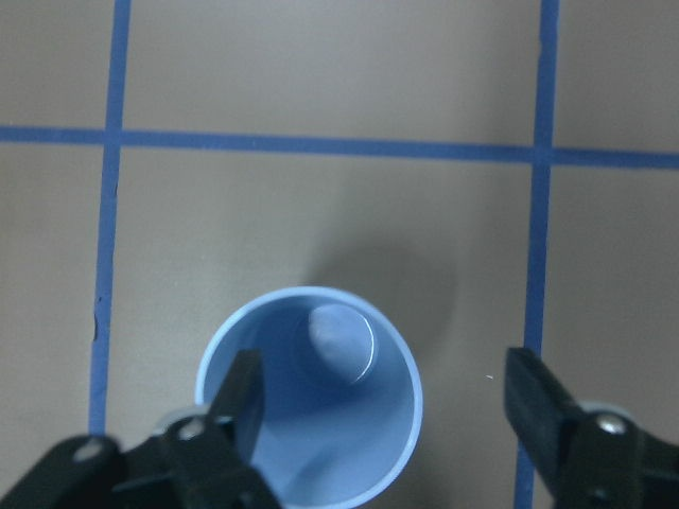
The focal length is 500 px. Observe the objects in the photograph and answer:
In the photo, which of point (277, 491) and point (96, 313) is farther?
point (96, 313)

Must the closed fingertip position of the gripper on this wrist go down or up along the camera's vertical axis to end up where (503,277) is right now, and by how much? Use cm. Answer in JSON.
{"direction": "up", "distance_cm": 2.5}

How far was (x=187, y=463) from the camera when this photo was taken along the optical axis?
3.69 inches

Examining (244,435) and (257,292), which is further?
(257,292)

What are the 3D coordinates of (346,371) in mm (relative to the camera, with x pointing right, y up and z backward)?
(-1, -61, -253)

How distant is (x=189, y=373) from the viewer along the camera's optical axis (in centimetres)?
27.7

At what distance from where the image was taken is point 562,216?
26.4 centimetres

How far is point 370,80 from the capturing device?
270mm

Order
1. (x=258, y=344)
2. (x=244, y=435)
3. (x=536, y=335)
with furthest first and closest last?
(x=536, y=335)
(x=258, y=344)
(x=244, y=435)

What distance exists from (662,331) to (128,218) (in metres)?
0.296

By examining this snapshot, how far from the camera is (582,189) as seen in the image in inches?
10.38

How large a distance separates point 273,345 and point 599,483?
0.531 ft

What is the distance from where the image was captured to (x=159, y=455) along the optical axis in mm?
98

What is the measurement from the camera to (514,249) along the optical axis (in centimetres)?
26.6

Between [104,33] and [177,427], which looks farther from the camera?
[104,33]

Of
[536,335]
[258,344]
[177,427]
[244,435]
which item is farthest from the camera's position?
[536,335]

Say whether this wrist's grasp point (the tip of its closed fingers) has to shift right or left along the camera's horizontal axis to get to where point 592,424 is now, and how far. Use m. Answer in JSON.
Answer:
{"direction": "right", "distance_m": 0.042}

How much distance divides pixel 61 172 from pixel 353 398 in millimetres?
206

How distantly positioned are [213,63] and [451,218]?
0.157 m

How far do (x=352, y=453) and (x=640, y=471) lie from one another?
11.1 cm

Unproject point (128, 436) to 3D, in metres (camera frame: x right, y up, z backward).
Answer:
(-0.123, -0.103, -0.278)

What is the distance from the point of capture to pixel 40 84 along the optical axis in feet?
0.920

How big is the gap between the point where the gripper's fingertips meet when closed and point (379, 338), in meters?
0.091

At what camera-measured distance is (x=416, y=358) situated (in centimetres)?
27.0

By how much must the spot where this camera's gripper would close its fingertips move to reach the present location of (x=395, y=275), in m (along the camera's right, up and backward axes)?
(0.014, 0.026, -0.111)

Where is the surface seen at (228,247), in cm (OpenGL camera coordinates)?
(-6.6, 0.3, -27.5)

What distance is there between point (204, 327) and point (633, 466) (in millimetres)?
228
